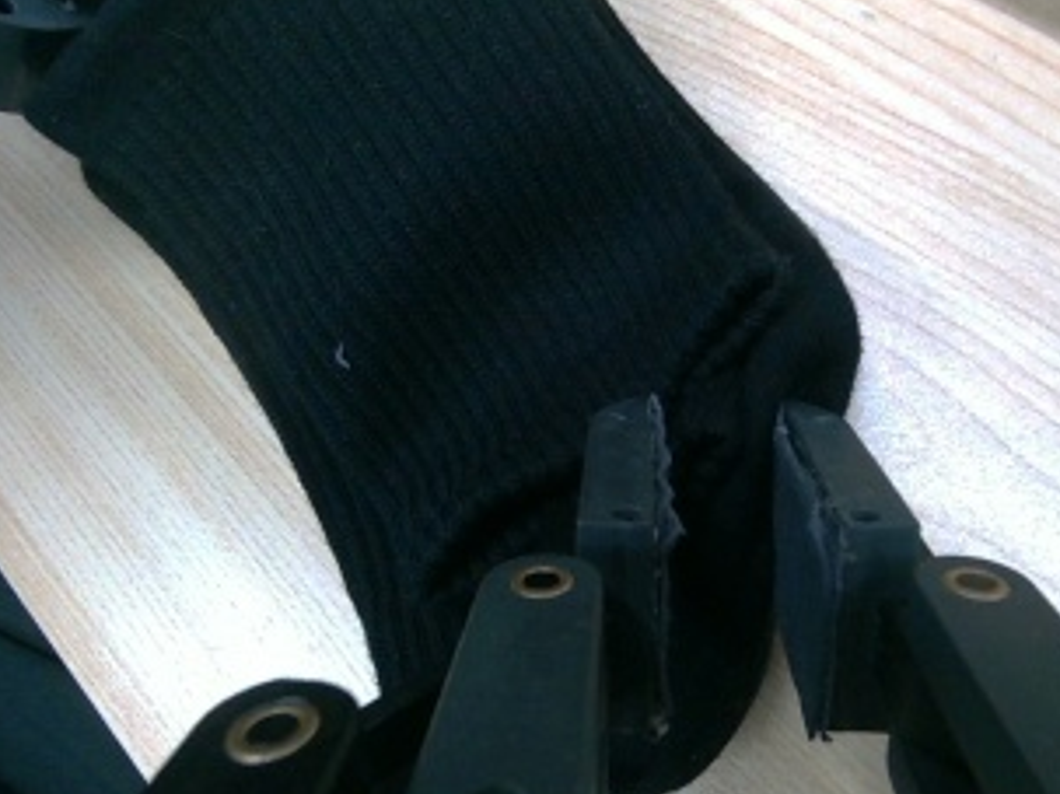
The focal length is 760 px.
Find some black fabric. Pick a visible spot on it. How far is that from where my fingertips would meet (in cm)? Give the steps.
Where the fingertips would meet: pixel (705, 456), depth ≈ 11.2 cm
Black fabric: pixel (474, 243), depth ≈ 10.8 cm
Forward = object depth − fingertip depth = 10.8 − 11.2 = -0.4 cm
Right of the fingertips ≈ -3.3 cm
Down from the fingertips ≈ -3.1 cm
Straight-line distance = √(forward² + right² + down²) = √((-0.4)² + (-3.3)² + (-3.1)²) = 4.5 cm
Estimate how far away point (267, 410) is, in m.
0.12
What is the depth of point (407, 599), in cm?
10.2
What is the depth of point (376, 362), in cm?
11.1
